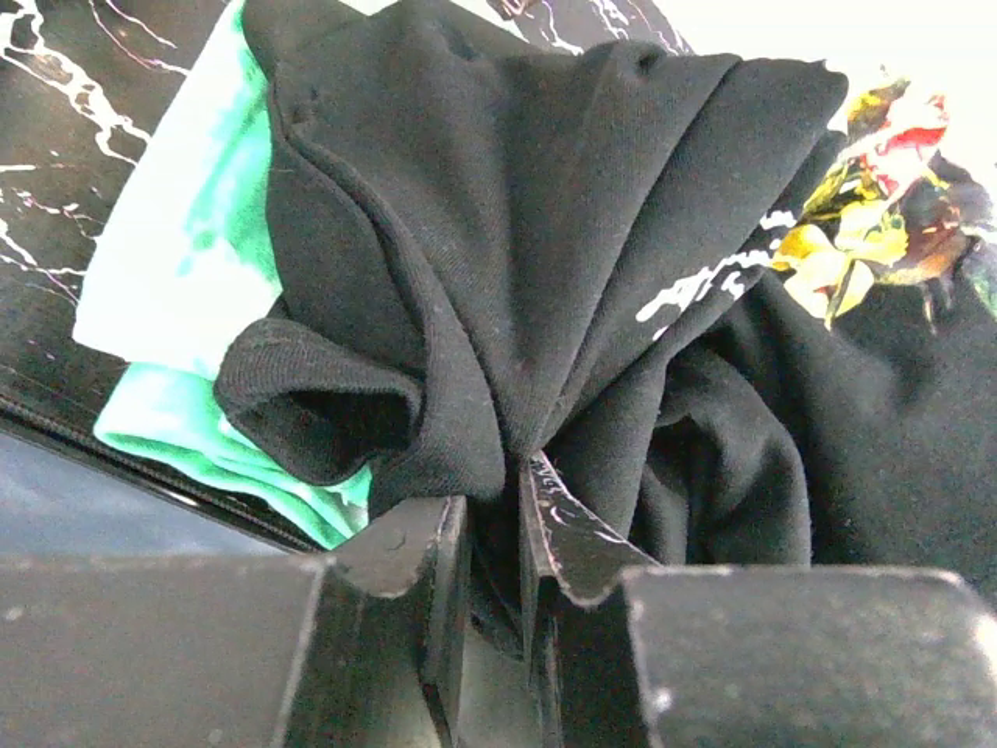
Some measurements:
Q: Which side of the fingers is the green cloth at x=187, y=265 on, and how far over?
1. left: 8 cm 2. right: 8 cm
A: 1.
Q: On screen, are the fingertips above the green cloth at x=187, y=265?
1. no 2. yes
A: 1.
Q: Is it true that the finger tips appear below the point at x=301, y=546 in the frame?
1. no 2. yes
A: 1.
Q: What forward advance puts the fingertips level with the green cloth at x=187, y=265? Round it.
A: 4 cm
